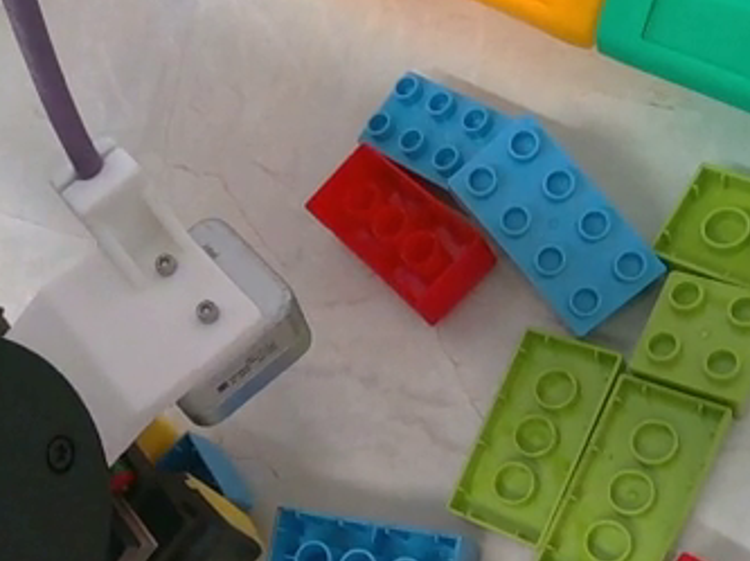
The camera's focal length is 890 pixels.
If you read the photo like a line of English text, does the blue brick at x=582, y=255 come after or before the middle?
after
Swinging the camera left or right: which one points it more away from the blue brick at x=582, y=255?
left
